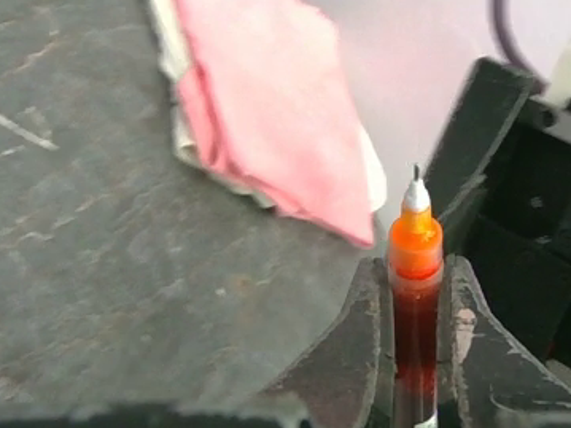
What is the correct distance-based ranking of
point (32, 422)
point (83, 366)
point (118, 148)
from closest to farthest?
1. point (32, 422)
2. point (83, 366)
3. point (118, 148)

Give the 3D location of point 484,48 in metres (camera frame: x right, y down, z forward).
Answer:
(0.192, -0.161, 0.642)

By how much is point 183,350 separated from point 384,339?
11.61 inches

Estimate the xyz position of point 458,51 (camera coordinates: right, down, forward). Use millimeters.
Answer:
(170, -160, 654)

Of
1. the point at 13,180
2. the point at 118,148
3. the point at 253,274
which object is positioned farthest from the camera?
the point at 253,274

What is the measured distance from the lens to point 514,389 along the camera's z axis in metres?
0.076

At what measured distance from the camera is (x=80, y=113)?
1.350 ft

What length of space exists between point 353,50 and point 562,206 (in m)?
0.520

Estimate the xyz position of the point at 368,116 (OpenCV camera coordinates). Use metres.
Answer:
(0.086, -0.100, 0.705)

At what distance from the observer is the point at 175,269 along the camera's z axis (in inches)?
16.05

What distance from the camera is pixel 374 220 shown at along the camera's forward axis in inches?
26.17

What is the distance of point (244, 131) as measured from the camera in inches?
18.77

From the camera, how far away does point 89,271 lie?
0.359m

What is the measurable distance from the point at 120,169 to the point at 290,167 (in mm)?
131

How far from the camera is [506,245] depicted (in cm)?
21.5

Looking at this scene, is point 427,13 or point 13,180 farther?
point 427,13

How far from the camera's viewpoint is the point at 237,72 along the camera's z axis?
0.516 meters

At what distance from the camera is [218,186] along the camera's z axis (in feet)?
1.579

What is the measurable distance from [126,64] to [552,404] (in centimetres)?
43.8

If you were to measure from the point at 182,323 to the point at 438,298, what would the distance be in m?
0.289

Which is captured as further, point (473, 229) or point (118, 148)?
point (118, 148)

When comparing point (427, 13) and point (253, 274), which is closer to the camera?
point (253, 274)

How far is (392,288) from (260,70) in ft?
1.444
